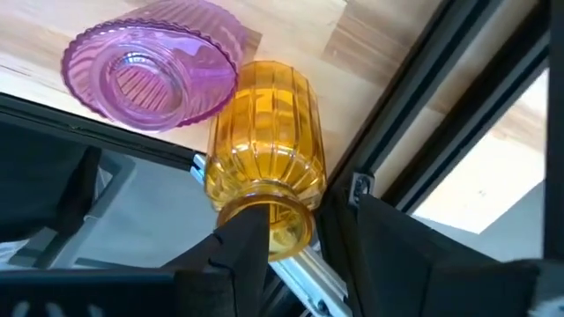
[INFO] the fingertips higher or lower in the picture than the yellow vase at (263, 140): lower
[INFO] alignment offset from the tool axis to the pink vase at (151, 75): 63 millimetres to the left / 47 millimetres up
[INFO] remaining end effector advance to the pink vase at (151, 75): 18 millimetres
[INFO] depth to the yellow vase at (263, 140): 114 millimetres
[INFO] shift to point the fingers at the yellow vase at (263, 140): 20 millimetres to the left / 23 millimetres up
